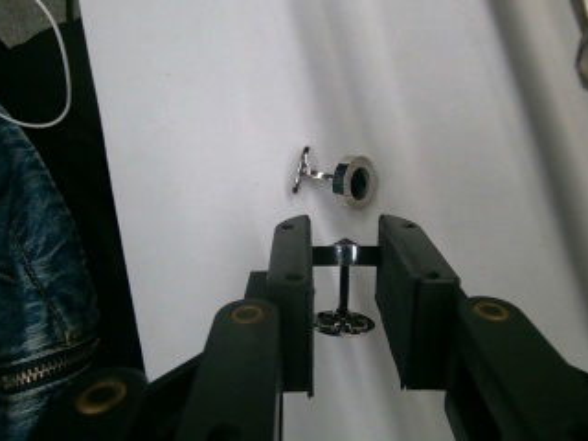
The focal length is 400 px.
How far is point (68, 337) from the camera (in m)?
0.195
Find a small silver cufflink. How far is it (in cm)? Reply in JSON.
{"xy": [355, 179], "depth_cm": 13.4}
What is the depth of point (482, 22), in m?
0.149
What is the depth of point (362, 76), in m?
0.148
